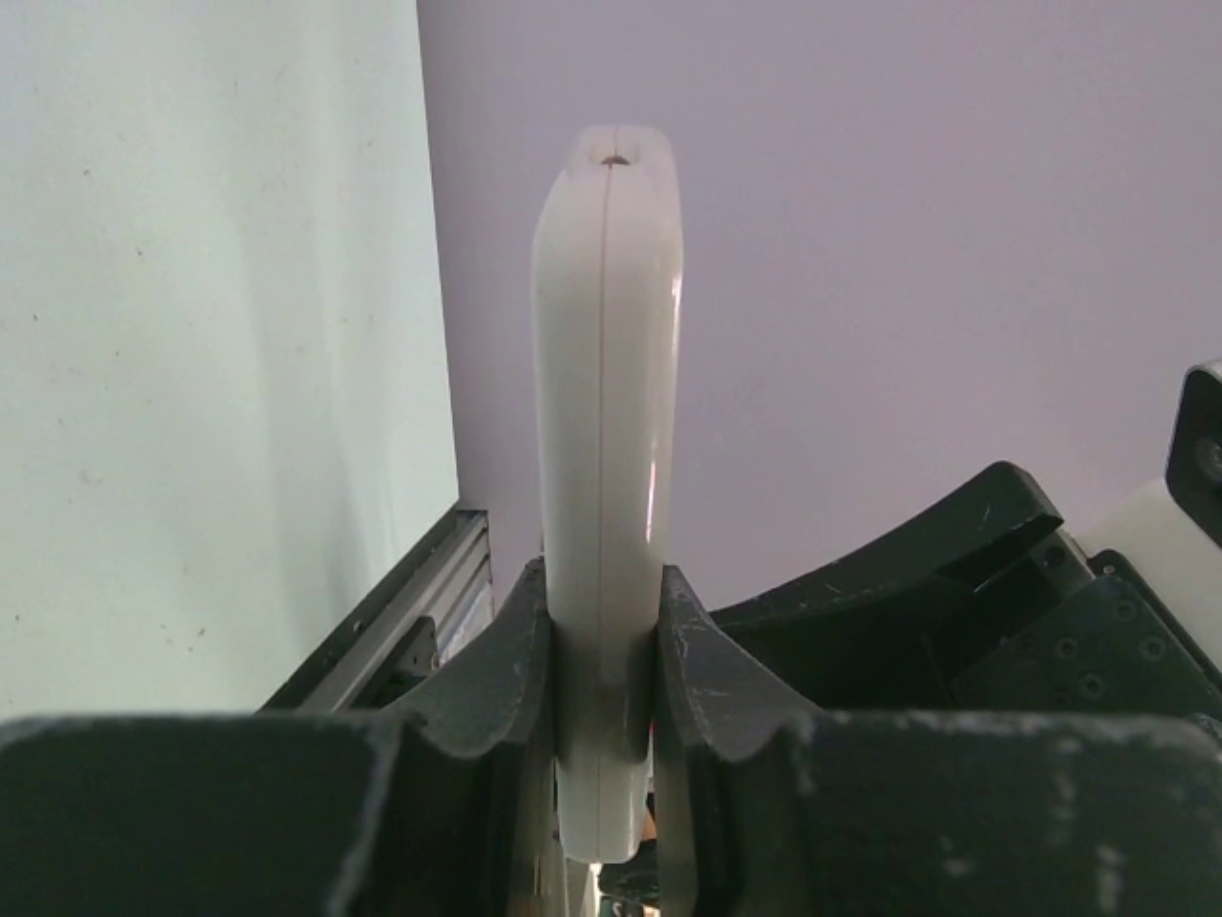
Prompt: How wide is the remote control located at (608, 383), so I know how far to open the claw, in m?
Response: ~0.017m.

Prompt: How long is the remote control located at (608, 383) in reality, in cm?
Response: ~12.0cm.

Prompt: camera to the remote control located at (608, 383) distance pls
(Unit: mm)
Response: ~92mm.

